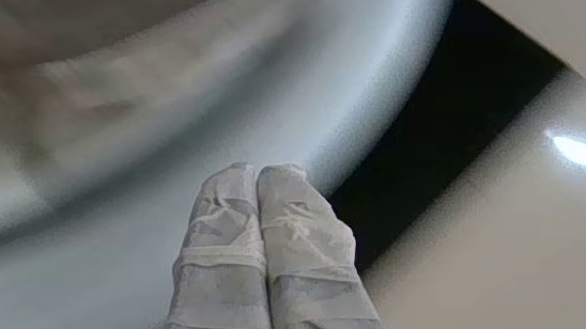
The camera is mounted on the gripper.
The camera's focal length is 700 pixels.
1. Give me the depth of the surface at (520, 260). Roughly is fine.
About 0.31 m
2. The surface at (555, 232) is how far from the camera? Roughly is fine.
About 0.32 m
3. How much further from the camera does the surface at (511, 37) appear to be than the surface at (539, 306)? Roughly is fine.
About 0.06 m
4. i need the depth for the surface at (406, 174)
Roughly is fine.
About 0.32 m
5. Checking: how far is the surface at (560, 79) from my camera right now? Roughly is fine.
About 0.36 m
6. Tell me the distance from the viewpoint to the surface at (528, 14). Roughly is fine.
About 0.37 m
